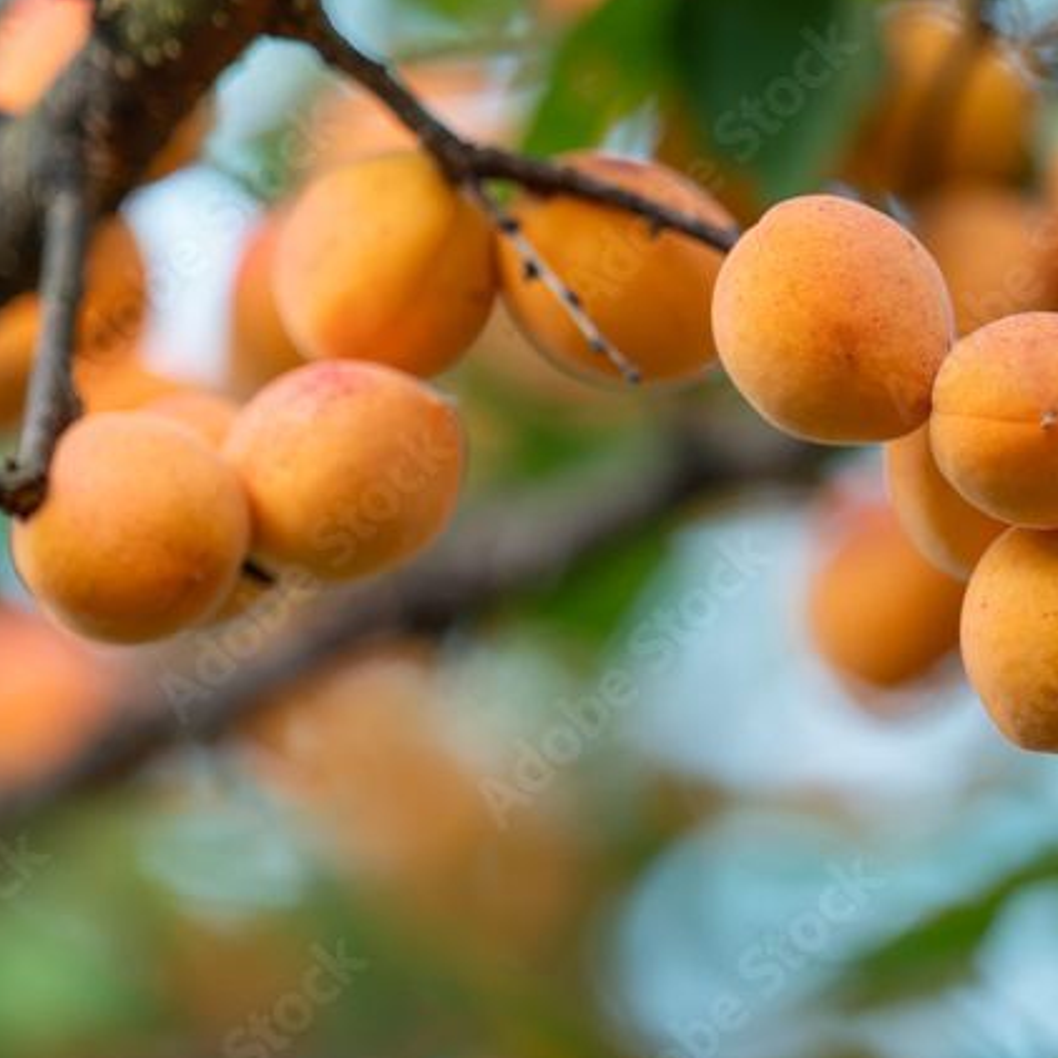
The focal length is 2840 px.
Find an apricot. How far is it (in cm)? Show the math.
Pixel: (833, 322)
Edges: (772, 207), (895, 436)
Apparent size = √((895 − 772)² + (436 − 207)²) = 260 px
True size ≈ 4.1 cm
Depth = focal length × true size / apparent size = 2840 × 4.1 / 260 = 44.8 cm
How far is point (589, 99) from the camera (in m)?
0.634
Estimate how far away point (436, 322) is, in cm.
54.1
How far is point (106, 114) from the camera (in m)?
0.558
